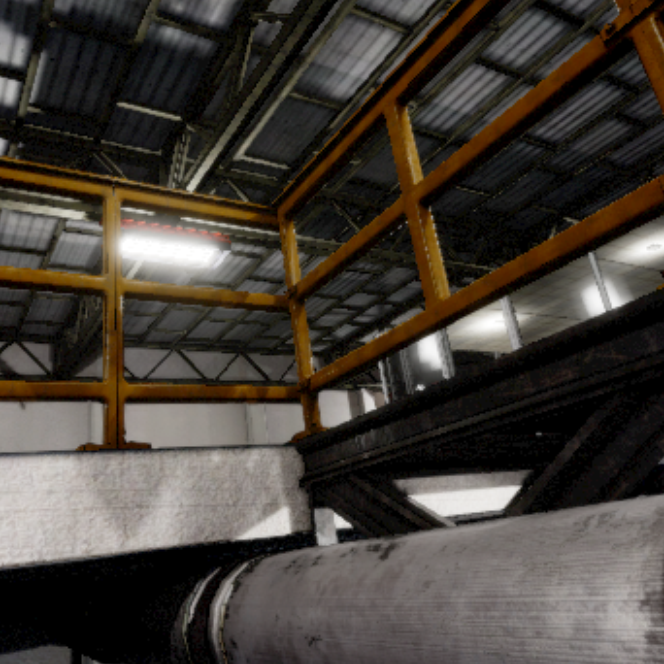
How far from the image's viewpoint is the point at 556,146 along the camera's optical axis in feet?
32.5

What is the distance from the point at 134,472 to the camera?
2524 millimetres

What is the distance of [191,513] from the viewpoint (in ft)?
8.51

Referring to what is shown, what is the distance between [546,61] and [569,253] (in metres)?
7.16

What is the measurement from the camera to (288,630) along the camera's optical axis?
1.88m

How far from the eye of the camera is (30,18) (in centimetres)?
615

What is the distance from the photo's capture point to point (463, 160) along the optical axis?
2248mm

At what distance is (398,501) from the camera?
93.8 inches

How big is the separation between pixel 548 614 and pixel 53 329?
47.8ft

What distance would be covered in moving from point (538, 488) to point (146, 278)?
11.2 meters

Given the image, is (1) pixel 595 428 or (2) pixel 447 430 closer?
(1) pixel 595 428

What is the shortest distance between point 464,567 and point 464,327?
10.3 m

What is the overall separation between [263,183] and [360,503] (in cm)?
753

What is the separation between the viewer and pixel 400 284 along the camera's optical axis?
14.4m

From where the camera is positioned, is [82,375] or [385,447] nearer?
[385,447]

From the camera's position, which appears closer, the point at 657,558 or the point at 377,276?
the point at 657,558

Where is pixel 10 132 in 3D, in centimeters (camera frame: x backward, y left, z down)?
(-747, 403, -250)

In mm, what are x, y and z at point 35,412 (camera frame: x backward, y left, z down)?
(-13692, 6648, 1773)

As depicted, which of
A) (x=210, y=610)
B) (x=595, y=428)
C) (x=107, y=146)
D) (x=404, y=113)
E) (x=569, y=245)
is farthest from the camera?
(x=107, y=146)

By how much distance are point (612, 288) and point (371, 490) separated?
9329mm

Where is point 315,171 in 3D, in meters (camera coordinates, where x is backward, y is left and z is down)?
(-3.11, 0.09, -0.82)

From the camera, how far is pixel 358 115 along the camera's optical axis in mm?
2785

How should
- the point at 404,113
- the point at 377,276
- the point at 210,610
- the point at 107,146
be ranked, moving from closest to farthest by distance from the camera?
the point at 210,610, the point at 404,113, the point at 107,146, the point at 377,276
